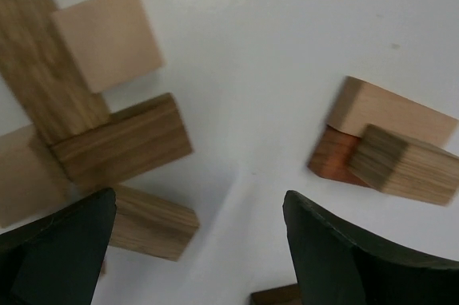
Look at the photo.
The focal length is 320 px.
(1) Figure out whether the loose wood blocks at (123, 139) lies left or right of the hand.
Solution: It's left for the loose wood blocks at (123, 139).
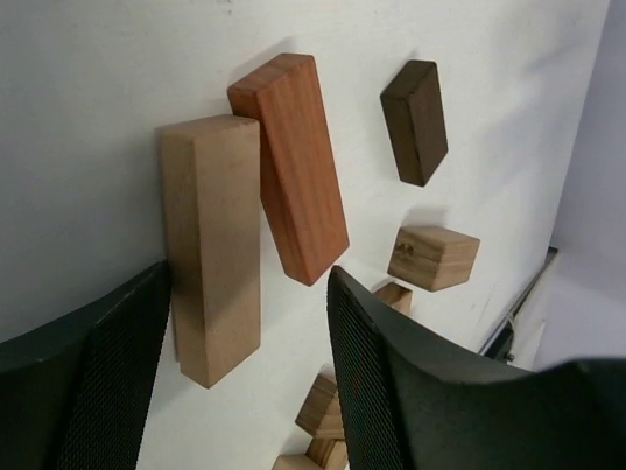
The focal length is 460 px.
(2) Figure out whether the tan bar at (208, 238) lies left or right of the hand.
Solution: It's left for the tan bar at (208, 238).
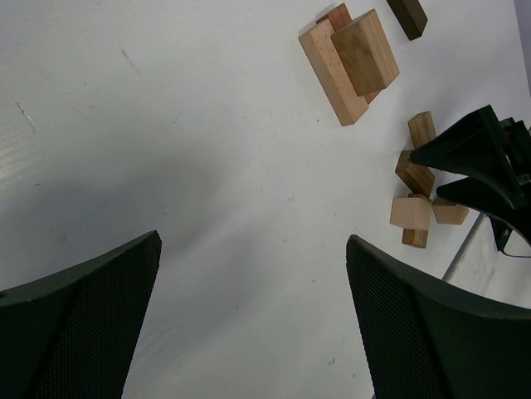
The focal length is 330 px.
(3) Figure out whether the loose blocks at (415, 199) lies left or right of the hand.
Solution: It's right for the loose blocks at (415, 199).
